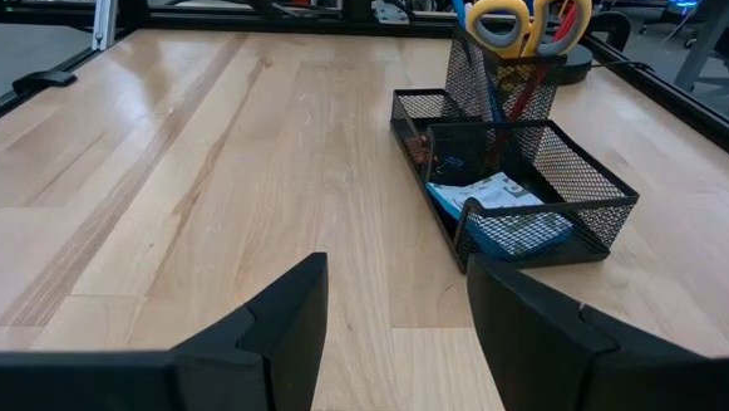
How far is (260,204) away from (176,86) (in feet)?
0.843

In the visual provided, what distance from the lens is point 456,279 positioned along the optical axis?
258 millimetres

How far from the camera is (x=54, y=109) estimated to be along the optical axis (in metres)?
0.409

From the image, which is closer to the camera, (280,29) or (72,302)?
(72,302)

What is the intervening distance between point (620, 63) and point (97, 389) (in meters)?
0.674

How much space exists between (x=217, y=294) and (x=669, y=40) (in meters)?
4.682

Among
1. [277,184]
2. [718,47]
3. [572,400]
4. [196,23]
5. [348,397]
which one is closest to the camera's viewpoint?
[572,400]

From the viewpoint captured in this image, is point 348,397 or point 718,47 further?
point 718,47

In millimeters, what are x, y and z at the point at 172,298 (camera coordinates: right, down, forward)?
(-112, 54, 233)

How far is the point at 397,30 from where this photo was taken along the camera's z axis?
662 mm

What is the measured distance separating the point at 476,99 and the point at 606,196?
0.124 meters

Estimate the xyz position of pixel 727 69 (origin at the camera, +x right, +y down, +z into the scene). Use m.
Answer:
(2.407, -0.901, 2.702)

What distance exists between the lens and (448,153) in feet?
1.030

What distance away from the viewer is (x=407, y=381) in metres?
0.203

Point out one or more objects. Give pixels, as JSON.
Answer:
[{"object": "blue pen", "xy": [462, 8]}, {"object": "blue notepad", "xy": [487, 192]}]

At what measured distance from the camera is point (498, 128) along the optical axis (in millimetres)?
305

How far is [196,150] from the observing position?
360 millimetres

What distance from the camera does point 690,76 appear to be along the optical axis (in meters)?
2.650
